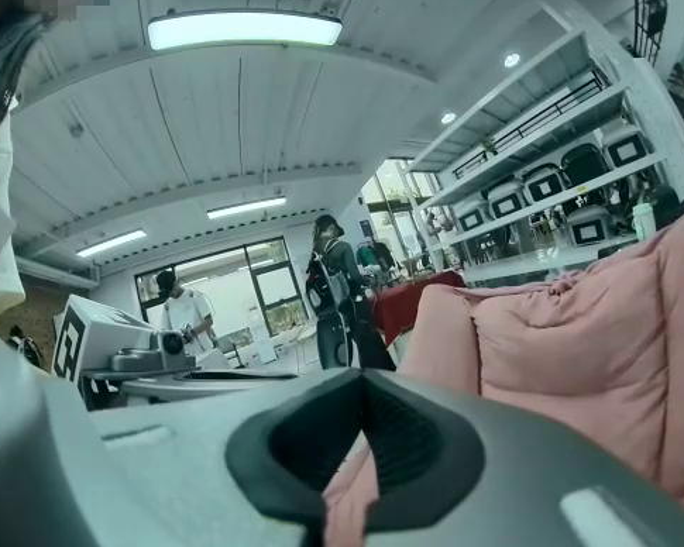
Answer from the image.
[request] Along the viewing direction, how far away is the point at x=461, y=151?
[reply] About 6.2 ft.
[request] Please report the distance between the lens and the point at x=487, y=89.
[reply] About 6.3 ft.
[request] I need to know which of the point at x=387, y=323 and the point at x=313, y=203 is farther from the camera.
[reply] The point at x=313, y=203.
[request] Determine whether the point at x=309, y=78 is positioned at a distance of less than 4 ft from the camera.
[reply] No.
[request] The point at x=535, y=123 closer than the point at x=409, y=79?
[reply] Yes.
